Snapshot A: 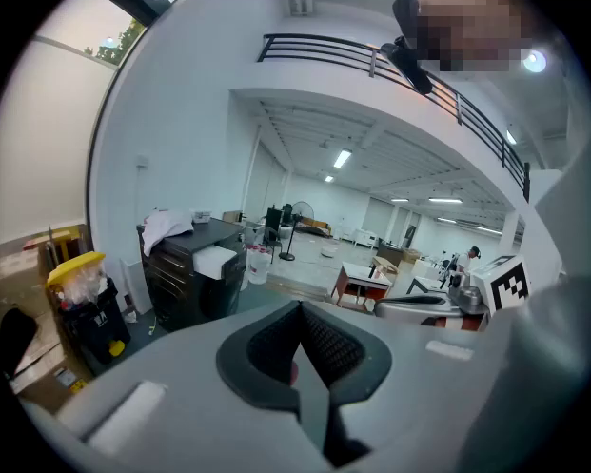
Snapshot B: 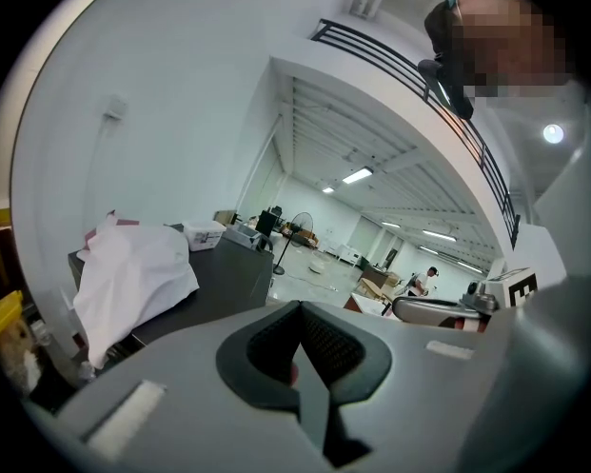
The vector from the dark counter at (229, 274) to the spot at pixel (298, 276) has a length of 2.95m.
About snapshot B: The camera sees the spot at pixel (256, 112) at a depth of 1.27m.
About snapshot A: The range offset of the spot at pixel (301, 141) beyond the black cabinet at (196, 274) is 2.51m.
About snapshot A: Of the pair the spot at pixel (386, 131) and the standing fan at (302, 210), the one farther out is the standing fan at (302, 210).
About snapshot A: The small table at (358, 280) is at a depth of 1.58m.
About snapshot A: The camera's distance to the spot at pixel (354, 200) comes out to 4.99m.
